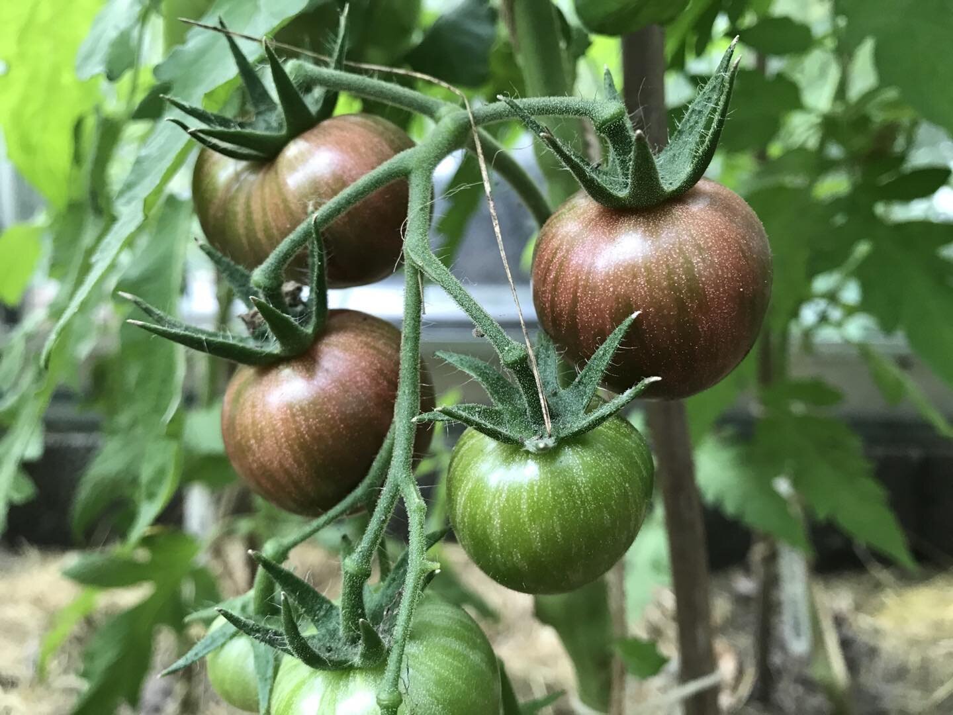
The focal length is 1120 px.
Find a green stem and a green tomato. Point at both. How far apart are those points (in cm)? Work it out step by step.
Green stem: pixel (402, 418), depth ≈ 21.5 cm
Green tomato: pixel (550, 504), depth ≈ 20.4 cm
Gap in the image plane ≈ 3.2 cm
Depth gap = 21.5 - 20.4 = 1.1 cm
Straight-line distance = sqrt(gap in the image plane^2 + depth gap^2) = sqrt(3.2^2 + 1.1^2) = 3.4 cm
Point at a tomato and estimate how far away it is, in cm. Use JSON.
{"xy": [656, 281], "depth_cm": 20.8}
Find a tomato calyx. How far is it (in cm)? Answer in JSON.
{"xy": [316, 621], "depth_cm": 21.5}
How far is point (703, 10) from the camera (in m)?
0.296
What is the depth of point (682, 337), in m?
0.211
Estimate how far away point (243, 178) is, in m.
0.258
